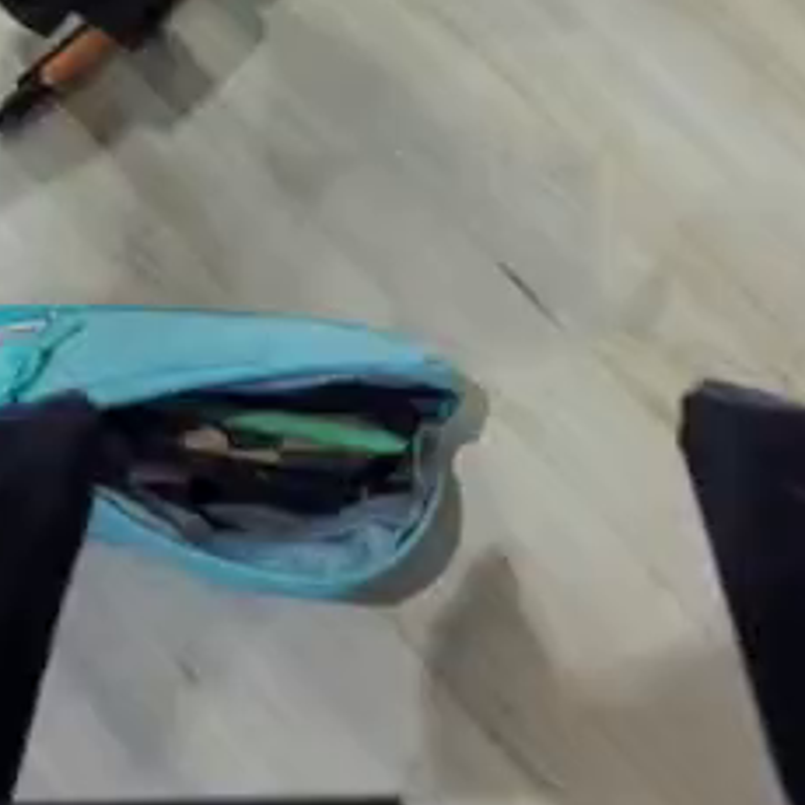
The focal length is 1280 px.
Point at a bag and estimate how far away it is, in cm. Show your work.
Location: (278, 414)
Endpoints: (145, 550), (179, 308)
Apparent span = √((179 - 145)² + (550 - 308)²) = 244 px
Actual span ≈ 9.6 cm
Distance = focal length · actual span / apparent span = 1280 · 9.6 / 244 = 50.4 cm
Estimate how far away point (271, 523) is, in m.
0.488
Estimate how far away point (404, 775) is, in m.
0.506
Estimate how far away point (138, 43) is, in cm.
55.6
